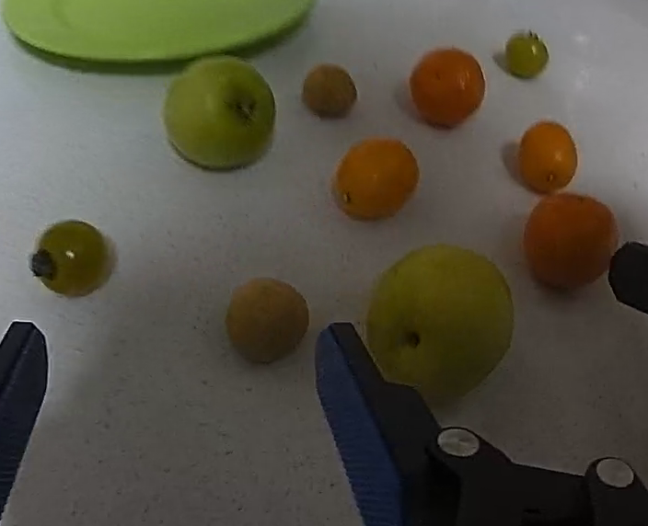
[request] What distance separates the surface at (326, 175) from the camera? No need to be exact. Spell it out.
[reply] Ten inches
[request] How much more remote from the camera is the surface at (560, 331) than the surface at (41, 521)? No need to be exact. Spell it out.
[reply] Three inches
[request] Note to self: check how much farther the surface at (481, 221) is from the camera than the surface at (319, 453). No need to be exact. Spell it out.
[reply] Three inches
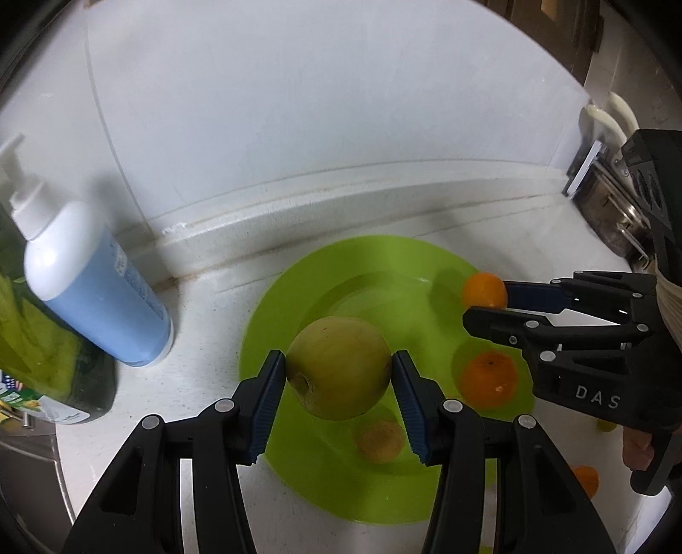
[request] What distance separates the surface at (219, 353) from the camera? No need to be exact. Spell it out.
[reply] Seven inches
[request] How much more remote from the camera is the surface at (180, 263) than the surface at (368, 333)? No need to be exact. Spell it out.
[reply] Three inches
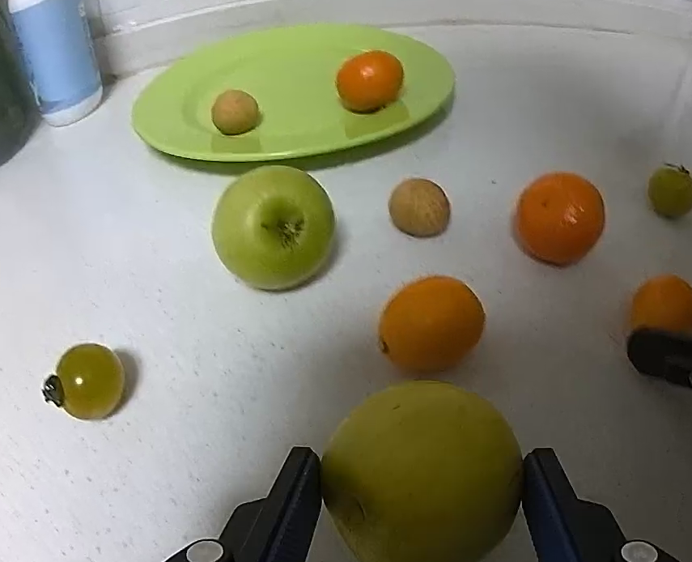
[request] What distance separates the surface at (268, 70) from the camera? No need to be exact. Spell it out.
[reply] Fourteen inches
[request] How much more remote from the camera is the surface at (248, 133) than the surface at (477, 266)? No need to be exact. Spell it out.
[reply] Three inches
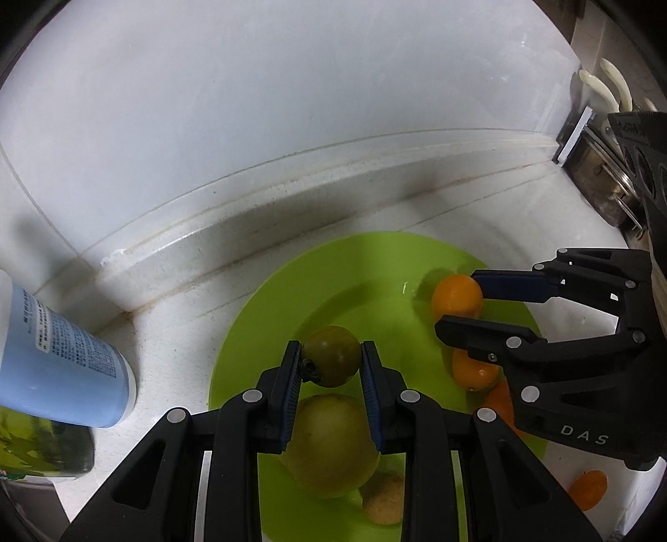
[request] What distance separates the surface at (441, 361) from the camera? No need to be exact. Spell it out.
[reply] Six inches
[request] How much more remote from the camera is the surface at (264, 205) than the surface at (312, 450)? No need to be exact. Spell it out.
[reply] Three inches
